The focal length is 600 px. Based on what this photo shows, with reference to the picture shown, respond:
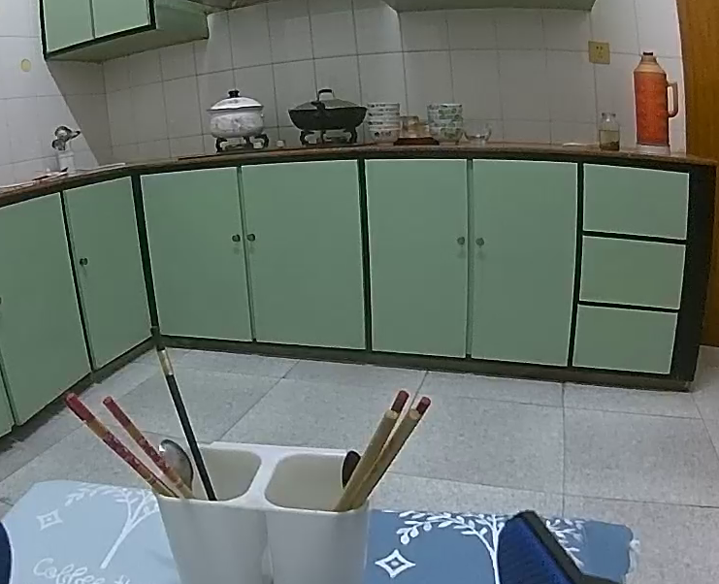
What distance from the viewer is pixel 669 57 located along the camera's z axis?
80.10 inches

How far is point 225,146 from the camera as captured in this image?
2355mm

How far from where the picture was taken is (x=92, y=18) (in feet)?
7.216

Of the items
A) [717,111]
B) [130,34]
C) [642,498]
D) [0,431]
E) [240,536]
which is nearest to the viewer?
[240,536]

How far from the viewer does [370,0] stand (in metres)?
2.315

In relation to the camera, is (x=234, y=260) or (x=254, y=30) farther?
(x=254, y=30)

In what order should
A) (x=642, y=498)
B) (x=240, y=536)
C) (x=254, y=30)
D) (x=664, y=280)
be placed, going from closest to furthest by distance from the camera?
(x=240, y=536) < (x=642, y=498) < (x=664, y=280) < (x=254, y=30)

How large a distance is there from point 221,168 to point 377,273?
0.691m

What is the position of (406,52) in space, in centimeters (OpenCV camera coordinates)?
(22.1, -99.3, 234.1)

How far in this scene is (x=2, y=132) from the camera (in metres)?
2.133

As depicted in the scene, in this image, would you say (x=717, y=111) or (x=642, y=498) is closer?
(x=642, y=498)

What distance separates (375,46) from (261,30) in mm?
525

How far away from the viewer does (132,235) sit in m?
2.253

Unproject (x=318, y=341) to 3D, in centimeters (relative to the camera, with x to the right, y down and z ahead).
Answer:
(-15.2, 18.6, 222.4)

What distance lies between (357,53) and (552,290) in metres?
1.271

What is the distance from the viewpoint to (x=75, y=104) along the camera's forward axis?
2.552 m

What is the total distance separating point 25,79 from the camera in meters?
2.239

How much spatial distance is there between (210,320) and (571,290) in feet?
4.540

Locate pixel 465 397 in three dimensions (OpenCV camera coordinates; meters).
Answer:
(0.350, 0.334, 1.903)

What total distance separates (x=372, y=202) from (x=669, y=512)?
1.336m

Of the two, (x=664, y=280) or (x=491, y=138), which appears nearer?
(x=664, y=280)

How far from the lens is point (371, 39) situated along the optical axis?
2.363 m

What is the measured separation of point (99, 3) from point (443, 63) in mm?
1467
